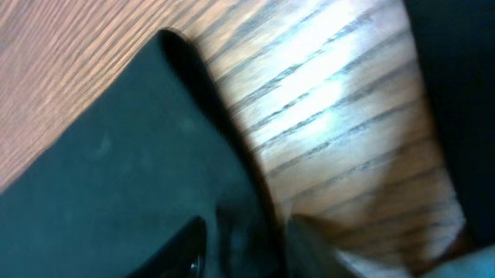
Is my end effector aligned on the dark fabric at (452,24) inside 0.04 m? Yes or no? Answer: no
